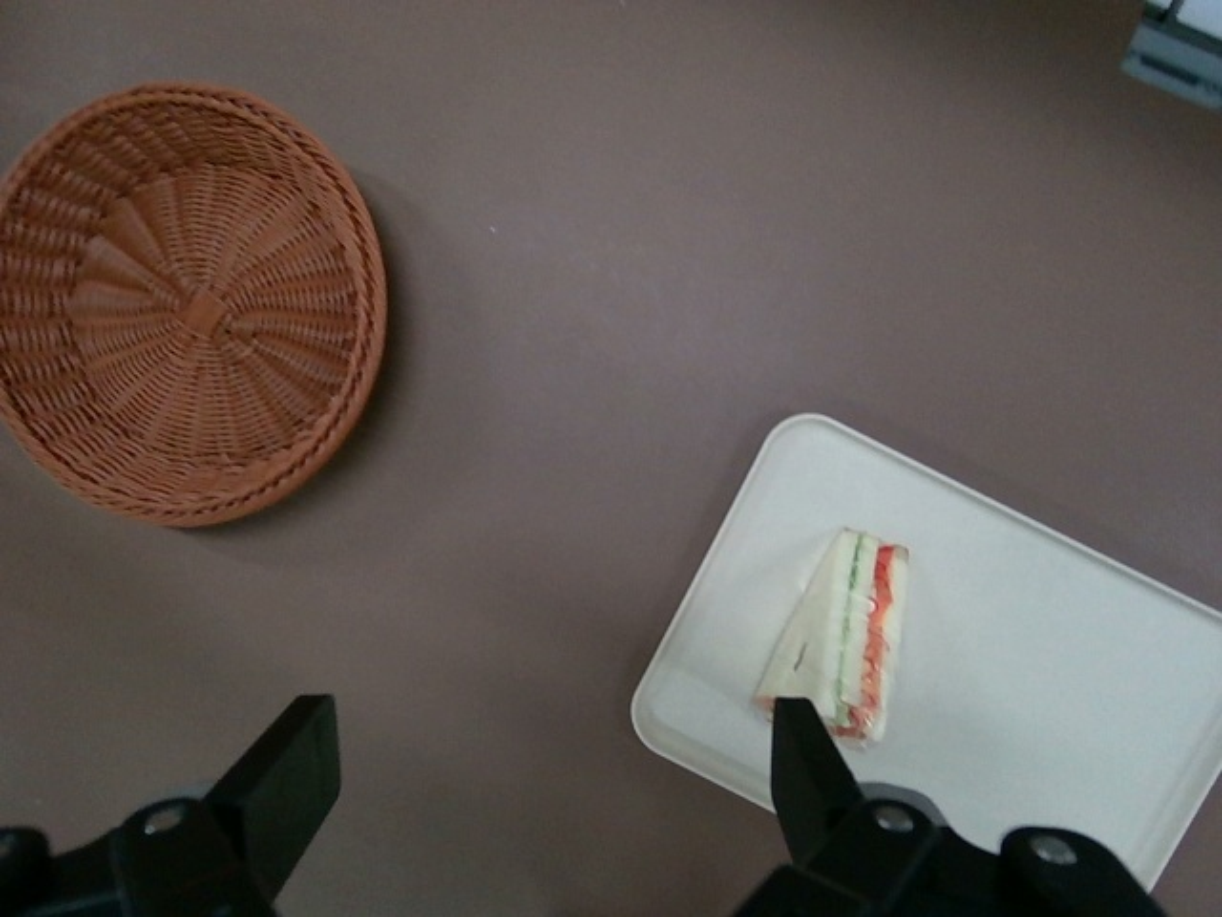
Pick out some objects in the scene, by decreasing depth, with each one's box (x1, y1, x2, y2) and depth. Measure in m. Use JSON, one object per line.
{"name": "brown wicker basket", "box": [0, 84, 386, 525], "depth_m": 0.532}
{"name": "white rectangular tray", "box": [632, 415, 1222, 886], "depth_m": 0.510}
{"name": "wrapped sandwich", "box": [756, 529, 909, 743], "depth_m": 0.442}

